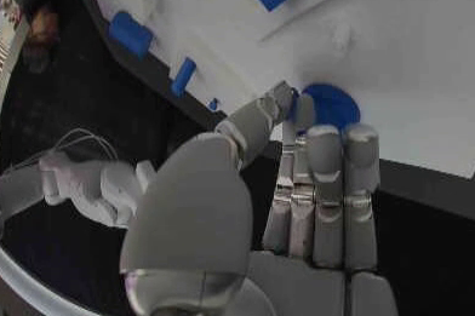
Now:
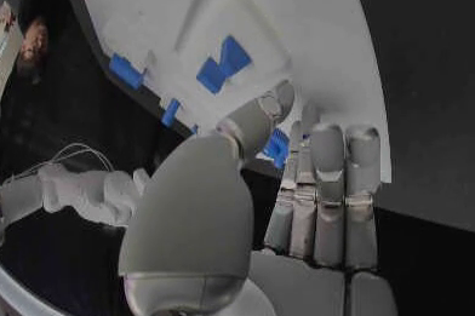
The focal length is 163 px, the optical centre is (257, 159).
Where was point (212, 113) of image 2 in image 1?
[241, 74]
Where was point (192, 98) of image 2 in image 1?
[212, 54]
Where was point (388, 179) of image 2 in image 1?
[466, 174]
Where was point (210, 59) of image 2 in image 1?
out of view
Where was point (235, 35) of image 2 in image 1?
out of view
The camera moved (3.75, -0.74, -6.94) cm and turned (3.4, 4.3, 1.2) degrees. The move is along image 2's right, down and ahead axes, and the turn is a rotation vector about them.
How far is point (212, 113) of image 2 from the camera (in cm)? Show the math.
Same point in image 1: (241, 74)
Lens distortion: too large to triangulate
Depth ~ 24.6 cm
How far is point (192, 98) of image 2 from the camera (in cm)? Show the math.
Same point in image 1: (212, 54)
Lens distortion: too large to triangulate
Depth ~ 23.2 cm
